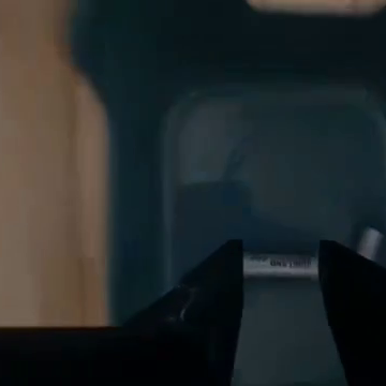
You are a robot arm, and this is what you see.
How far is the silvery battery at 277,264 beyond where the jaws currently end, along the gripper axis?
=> Roughly 4.6 centimeters.
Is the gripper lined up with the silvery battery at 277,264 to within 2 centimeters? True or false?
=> false
